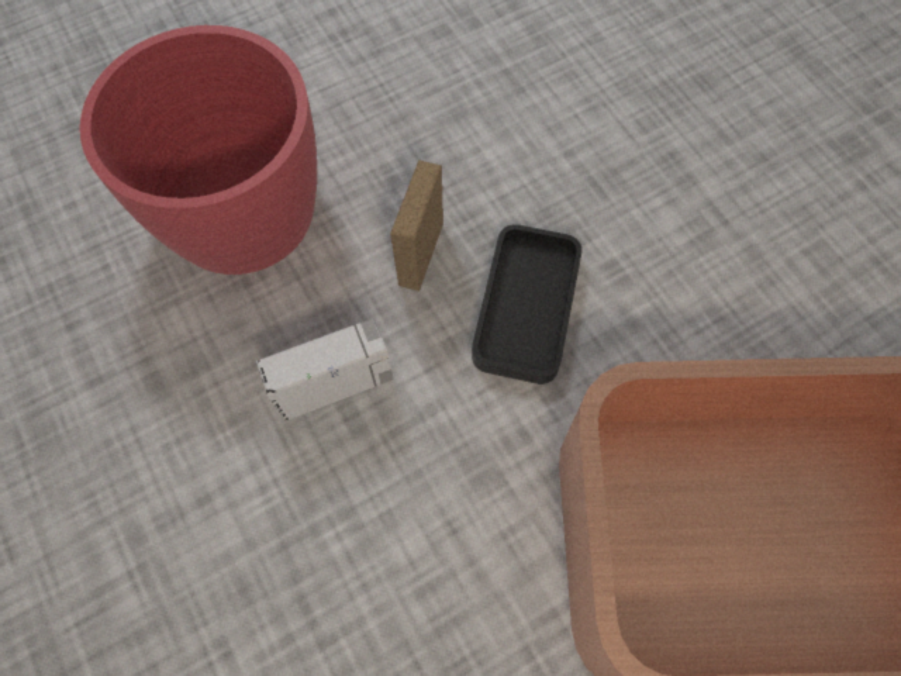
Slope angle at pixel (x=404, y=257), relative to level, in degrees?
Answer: 90
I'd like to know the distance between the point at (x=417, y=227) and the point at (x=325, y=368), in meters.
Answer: 0.075
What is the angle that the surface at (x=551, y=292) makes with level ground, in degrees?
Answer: 0
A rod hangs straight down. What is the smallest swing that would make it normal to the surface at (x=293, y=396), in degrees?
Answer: 90
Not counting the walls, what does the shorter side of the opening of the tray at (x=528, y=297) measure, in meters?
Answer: 0.037
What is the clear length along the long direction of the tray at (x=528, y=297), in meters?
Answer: 0.073
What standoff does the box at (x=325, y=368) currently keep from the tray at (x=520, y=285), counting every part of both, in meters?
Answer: 0.040
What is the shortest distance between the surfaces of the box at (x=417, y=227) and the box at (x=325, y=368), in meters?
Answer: 0.036
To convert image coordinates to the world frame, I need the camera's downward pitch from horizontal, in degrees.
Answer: 67
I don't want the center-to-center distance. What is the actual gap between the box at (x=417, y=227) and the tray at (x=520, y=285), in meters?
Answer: 0.031
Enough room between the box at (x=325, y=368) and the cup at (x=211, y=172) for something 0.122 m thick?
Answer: nope
